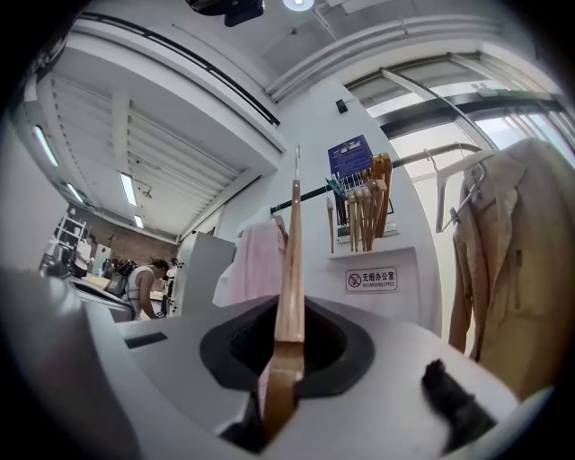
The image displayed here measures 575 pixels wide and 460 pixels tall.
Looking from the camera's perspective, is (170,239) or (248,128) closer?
(248,128)

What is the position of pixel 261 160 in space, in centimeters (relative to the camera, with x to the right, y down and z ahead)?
(-29.0, -74.0, 136.1)

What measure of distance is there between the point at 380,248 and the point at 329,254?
0.27 metres

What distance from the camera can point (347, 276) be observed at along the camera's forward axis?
0.63 m

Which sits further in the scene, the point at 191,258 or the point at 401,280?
the point at 191,258

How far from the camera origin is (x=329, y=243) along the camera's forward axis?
75.8 cm

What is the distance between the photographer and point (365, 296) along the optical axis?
54.4cm

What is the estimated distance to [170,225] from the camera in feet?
12.69

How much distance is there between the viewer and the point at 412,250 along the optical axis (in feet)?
1.52

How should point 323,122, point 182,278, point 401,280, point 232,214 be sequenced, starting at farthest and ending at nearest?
1. point 232,214
2. point 323,122
3. point 182,278
4. point 401,280

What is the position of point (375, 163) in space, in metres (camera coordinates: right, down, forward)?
(0.150, -0.113, 0.197)

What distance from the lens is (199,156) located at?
159.3 cm

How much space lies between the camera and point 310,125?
4.474ft

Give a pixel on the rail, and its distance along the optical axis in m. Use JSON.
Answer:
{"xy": [314, 193], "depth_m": 0.525}

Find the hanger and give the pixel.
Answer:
[293,243]

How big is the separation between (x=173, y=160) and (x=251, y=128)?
1385 millimetres

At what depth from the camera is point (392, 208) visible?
572 mm

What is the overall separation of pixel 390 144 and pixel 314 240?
0.79 meters

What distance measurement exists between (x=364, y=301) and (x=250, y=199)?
1584 mm
